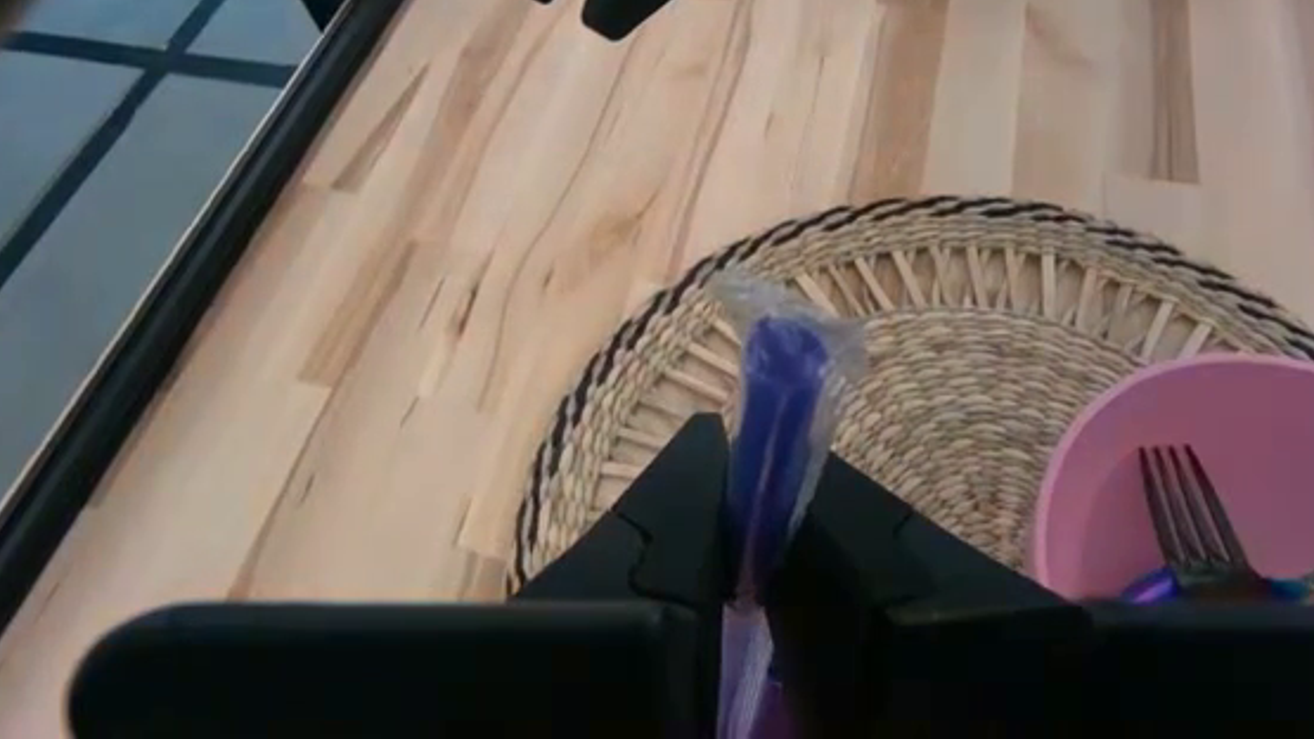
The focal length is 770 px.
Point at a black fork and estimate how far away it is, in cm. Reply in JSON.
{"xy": [1199, 548], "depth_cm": 26.9}
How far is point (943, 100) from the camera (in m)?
0.432
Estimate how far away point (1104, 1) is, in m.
0.456
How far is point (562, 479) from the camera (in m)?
0.346
